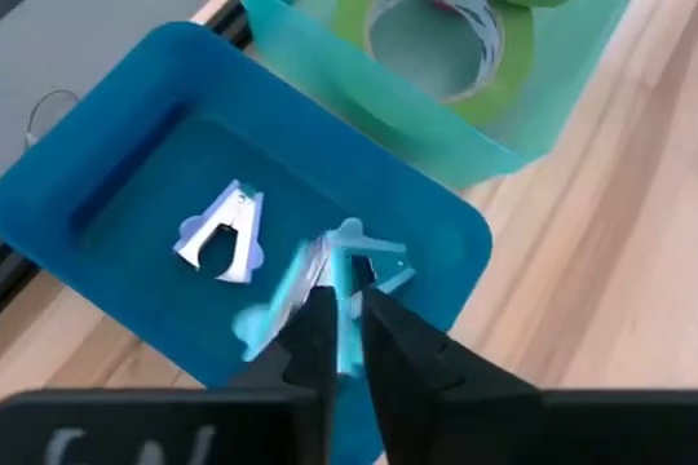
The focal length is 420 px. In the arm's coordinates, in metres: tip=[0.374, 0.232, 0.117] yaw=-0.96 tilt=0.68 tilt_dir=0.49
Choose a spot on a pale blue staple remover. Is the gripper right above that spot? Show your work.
Pale blue staple remover: pixel (336, 265)
Where the gripper would land: (313, 345)
Offset right in the image ≈ 0.003 m
Offset up in the image ≈ 0.025 m
Image right, in the arm's axes = (cos(yaw), sin(yaw)) = (cos(-0.96), sin(-0.96)) = (0.574, -0.819)
Image up, in the arm's axes = (-sin(yaw), cos(yaw)) = (0.819, 0.574)
Move = offset right * image right + offset up * image up = 0.003 * (0.574, -0.819) + 0.025 * (0.819, 0.574) = (0.022, 0.012) m
New position = tip + move = (0.374, 0.232) + (0.022, 0.012) = (0.396, 0.244) m
Distance to move = sqrt(0.022^2 + 0.012^2) = 0.025 m
Lined up (within 0.02 m)? 0.025 >= 0.02, so no
